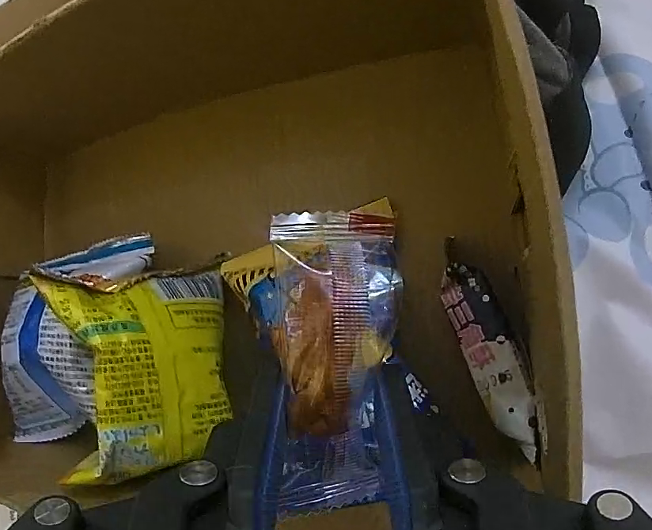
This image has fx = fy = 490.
Give me the range from the camera to the brown pastry at (x=330, y=331).
Options: 0.113 m | 0.030 m | 0.059 m
0.113 m
For the dark spotted packet at (x=493, y=355) and the spot at pixel (x=373, y=128), whose distance to the camera is larger?
Options: the spot at pixel (x=373, y=128) | the dark spotted packet at (x=493, y=355)
the spot at pixel (x=373, y=128)
From this vantage point, how far off is the yellow bag at (x=158, y=363)?
Options: 0.043 m | 0.325 m | 0.166 m | 0.085 m
0.166 m
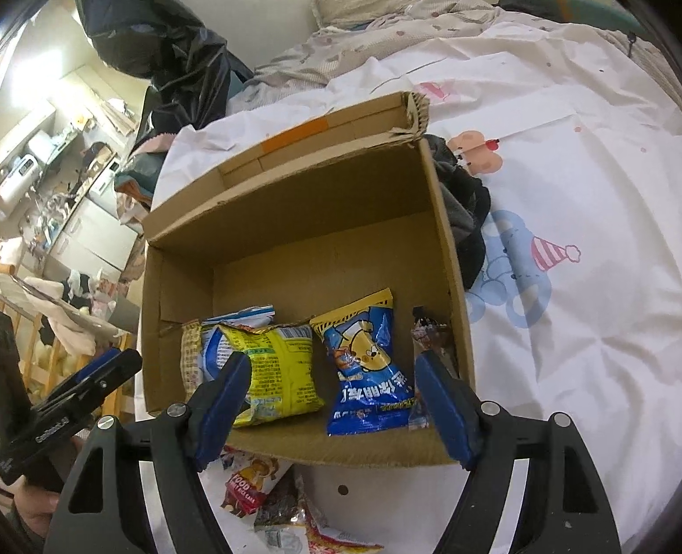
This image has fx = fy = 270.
Give me the range from the camera to the small dark pack at (x=427, y=333).
Options: 0.097 m | 0.391 m | 0.195 m
0.195 m
For the spot at pixel (x=349, y=88) and the spot at pixel (x=558, y=197), whose distance to the camera is larger?
Options: the spot at pixel (x=349, y=88) | the spot at pixel (x=558, y=197)
the spot at pixel (x=349, y=88)
From this vantage point, how far off is the spot at pixel (x=329, y=59)?
Options: 0.657 m | 1.410 m
0.657 m
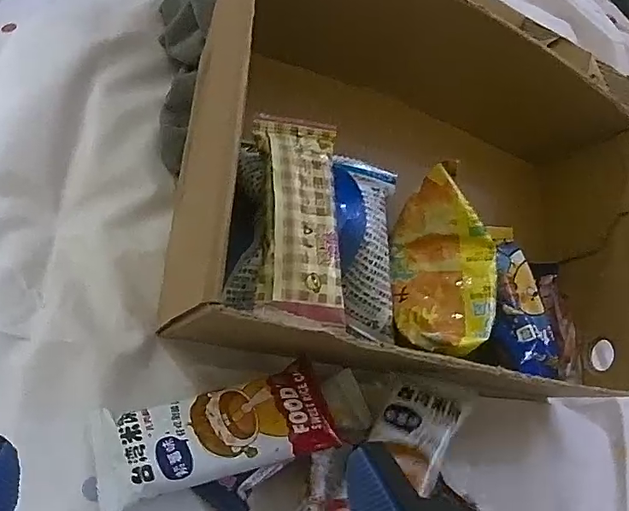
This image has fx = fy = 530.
Give me the range from the camera to the spot at pixel (x=114, y=327).
Options: 0.368 m | 0.222 m | 1.007 m | 0.608 m
0.222 m
For the white rice bar at (x=208, y=441) and the cardboard box at (x=443, y=44), whose distance to the camera is larger?
Options: the white rice bar | the cardboard box
the cardboard box
From this vantage point, how far off is the spot at pixel (x=389, y=352)?
Options: 0.177 m | 0.290 m
0.177 m
